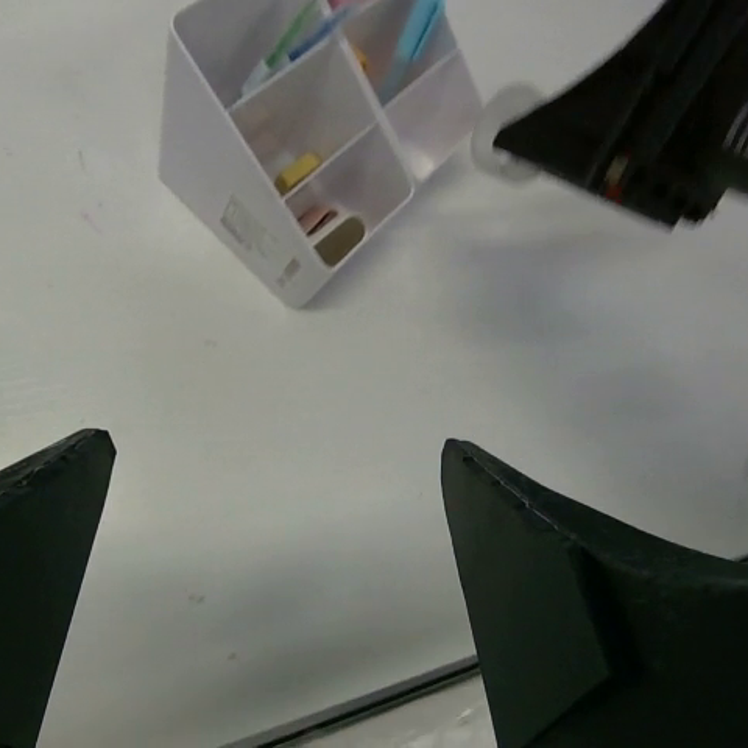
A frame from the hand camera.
- Which way should I jog the tool to line it up with the organiser at (362,155), left or right? Return JSON.
- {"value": "right"}
- how far do the fingers have to go forward to get to the blue highlighter at (416,22)
Give it in millimeters. Return JSON.
- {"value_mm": 350}
- Would the hand remain short of the organiser at (362,155) following a 600 millimeters forward move along its axis? Return JSON.
- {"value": false}
